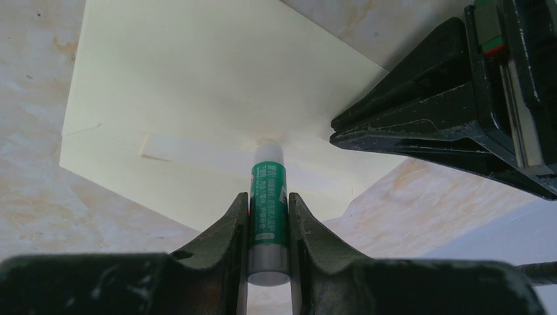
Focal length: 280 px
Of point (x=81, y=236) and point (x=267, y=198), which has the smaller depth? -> point (x=267, y=198)
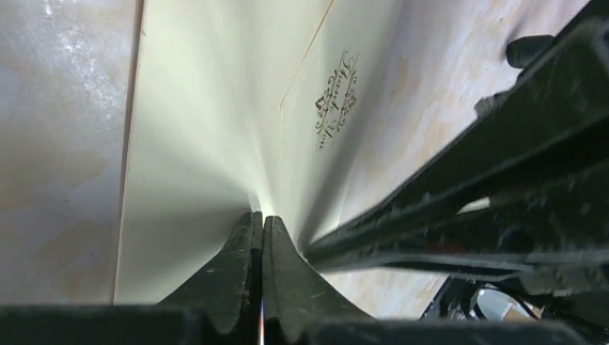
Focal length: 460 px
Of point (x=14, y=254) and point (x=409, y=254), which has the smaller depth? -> point (x=14, y=254)
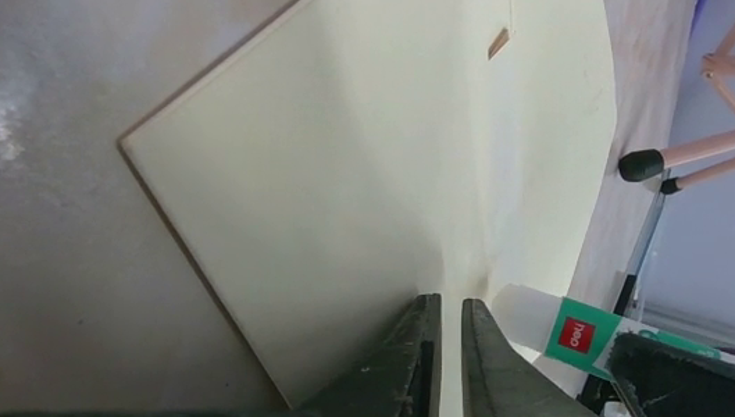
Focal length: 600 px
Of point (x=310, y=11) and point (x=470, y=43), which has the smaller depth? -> point (x=310, y=11)
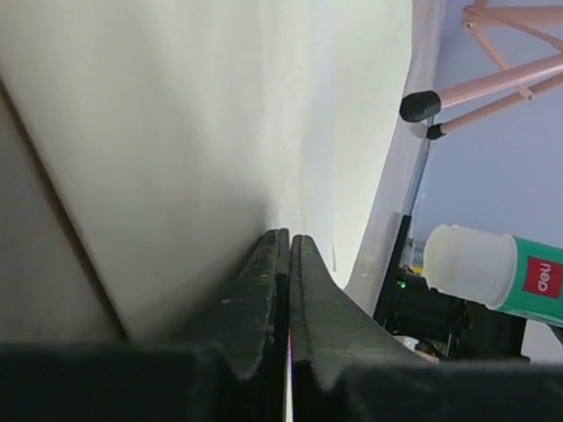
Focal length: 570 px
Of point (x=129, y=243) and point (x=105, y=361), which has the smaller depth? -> point (x=105, y=361)
